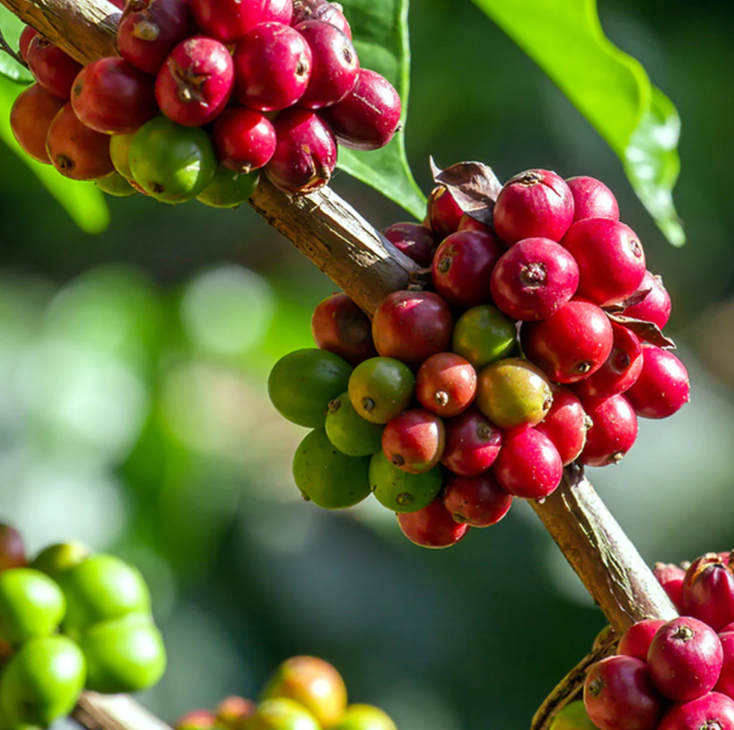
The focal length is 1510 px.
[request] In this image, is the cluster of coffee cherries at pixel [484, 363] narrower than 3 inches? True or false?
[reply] True.
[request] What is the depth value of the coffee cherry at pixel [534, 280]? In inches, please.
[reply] Around 8.8 inches.
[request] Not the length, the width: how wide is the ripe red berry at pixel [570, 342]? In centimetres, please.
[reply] Around 1.3 centimetres.
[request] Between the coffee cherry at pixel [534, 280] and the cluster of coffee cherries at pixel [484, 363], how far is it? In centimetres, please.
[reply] Around 1.5 centimetres.
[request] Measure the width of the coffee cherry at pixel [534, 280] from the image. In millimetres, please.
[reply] Around 13 millimetres.
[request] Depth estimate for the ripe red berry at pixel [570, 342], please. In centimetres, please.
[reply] Around 22.5 centimetres.
